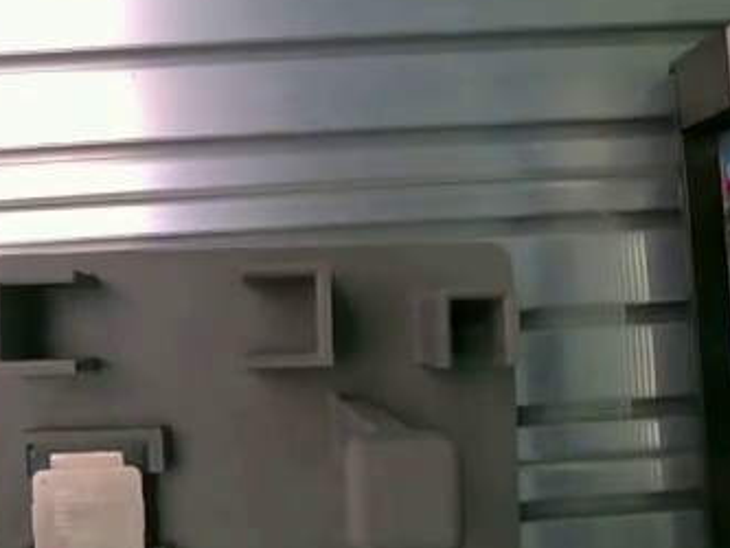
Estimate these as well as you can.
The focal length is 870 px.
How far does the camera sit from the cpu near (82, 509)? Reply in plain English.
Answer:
The camera is 12.8 inches from the cpu near (82, 509).
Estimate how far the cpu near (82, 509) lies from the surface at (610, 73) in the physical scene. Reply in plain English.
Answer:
Close to 11.1 inches.
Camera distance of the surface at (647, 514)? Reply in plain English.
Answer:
Depth: 14.8 inches.
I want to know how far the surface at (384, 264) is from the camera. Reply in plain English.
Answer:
The surface at (384, 264) sits about 14.3 inches away.
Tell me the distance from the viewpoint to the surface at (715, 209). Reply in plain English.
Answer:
It's roughly 14.4 inches from the lens.
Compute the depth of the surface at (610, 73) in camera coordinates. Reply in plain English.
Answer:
Depth: 15.1 inches.
